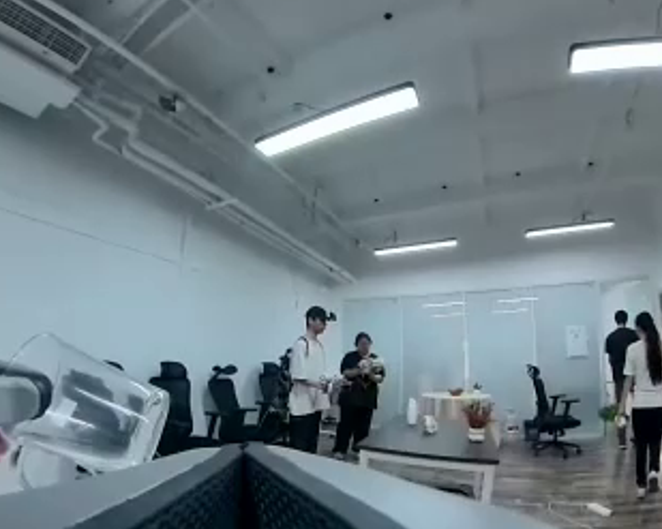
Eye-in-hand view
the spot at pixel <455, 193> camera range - 473 cm
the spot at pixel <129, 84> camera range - 204 cm
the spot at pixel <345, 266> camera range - 611 cm
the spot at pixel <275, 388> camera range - 374 cm
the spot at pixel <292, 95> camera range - 283 cm
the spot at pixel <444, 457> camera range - 166 cm
